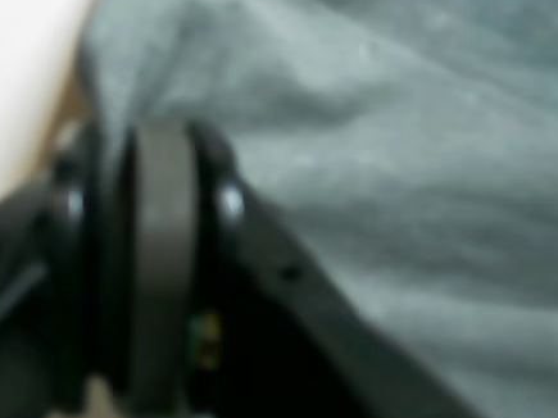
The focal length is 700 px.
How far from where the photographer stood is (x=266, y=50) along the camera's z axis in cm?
15.9

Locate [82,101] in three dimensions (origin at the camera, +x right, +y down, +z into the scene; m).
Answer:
(-0.047, -0.026, 0.162)

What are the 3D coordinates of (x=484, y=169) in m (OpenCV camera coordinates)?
(0.043, -0.008, 0.164)

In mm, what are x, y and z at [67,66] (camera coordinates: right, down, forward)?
(-51, -35, 163)

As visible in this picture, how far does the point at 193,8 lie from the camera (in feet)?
0.515

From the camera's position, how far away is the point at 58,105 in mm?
162

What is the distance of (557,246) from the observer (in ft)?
0.555

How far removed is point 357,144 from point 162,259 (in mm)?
78

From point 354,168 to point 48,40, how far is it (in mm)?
78

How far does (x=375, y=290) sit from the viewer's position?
6.37 inches

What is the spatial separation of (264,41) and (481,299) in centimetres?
7.5

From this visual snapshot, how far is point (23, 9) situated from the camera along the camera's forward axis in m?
0.162

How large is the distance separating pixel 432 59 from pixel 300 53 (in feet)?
0.100

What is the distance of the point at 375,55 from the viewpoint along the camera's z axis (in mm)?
167

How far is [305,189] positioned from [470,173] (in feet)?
0.117

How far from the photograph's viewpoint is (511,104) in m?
0.171

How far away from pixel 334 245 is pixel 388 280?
0.57 inches

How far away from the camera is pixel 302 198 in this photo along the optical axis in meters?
0.156
